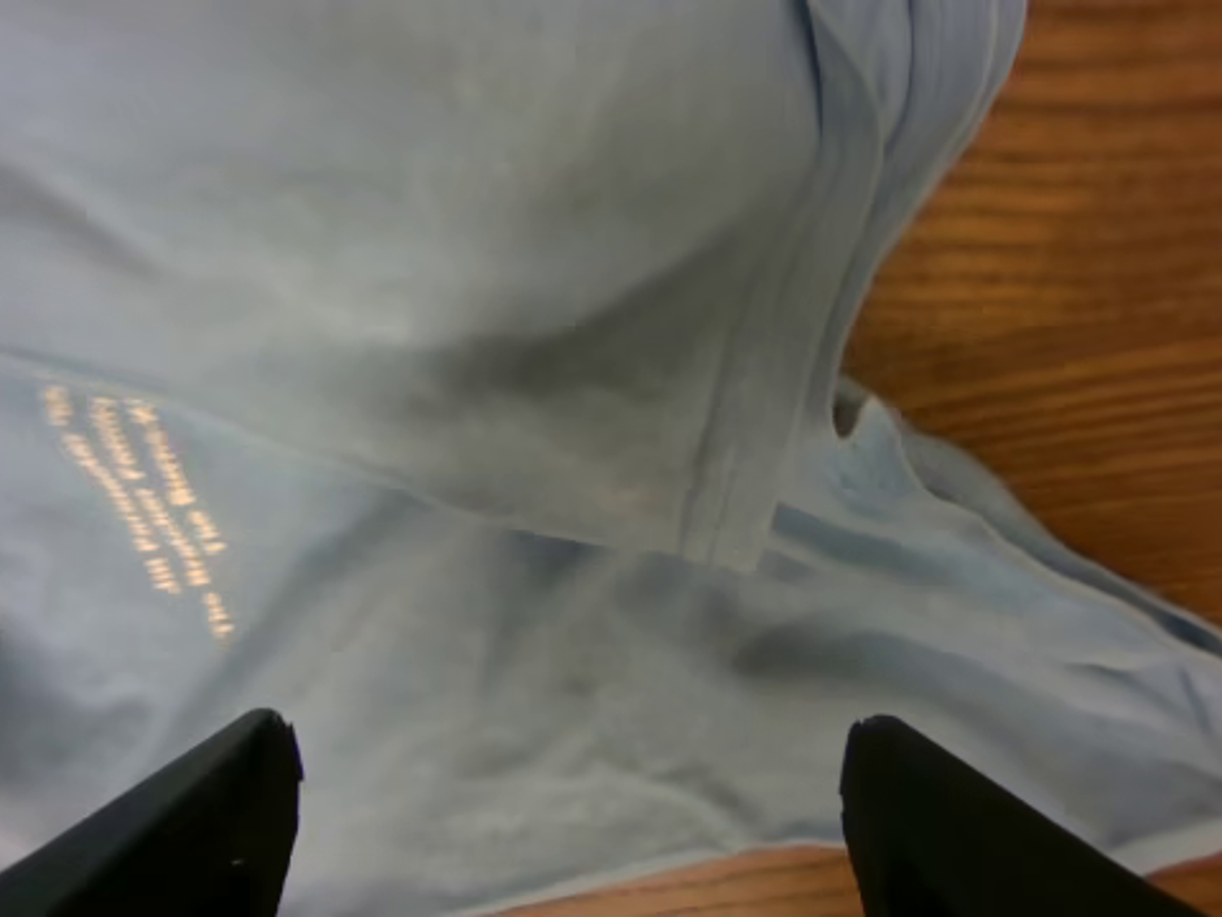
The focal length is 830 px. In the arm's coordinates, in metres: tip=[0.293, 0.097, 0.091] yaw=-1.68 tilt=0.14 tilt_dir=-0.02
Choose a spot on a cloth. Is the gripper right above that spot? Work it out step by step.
Cloth: pixel (306, 306)
Going straight down, the gripper lands at: (575, 482)
Error right in the image ≈ -0.061 m
Error up in the image ≈ 0.040 m
Image right, in the arm's axes = (cos(yaw), sin(yaw)) = (cos(-1.68), sin(-1.68)) = (-0.109, -0.994)
Image up, in the arm's axes = (-sin(yaw), cos(yaw)) = (0.994, -0.109)
Move = error right · image right + error up · image up = -0.061 · (-0.109, -0.994) + 0.040 · (0.994, -0.109) = (0.046, 0.056) m
Goal = tip + move = (0.293, 0.097) + (0.046, 0.056) = (0.339, 0.153) m
Distance to move = √(0.046² + 0.056²) = 0.072 m
Lined up (within 0.02 m)? 0.072 ≥ 0.02, so no
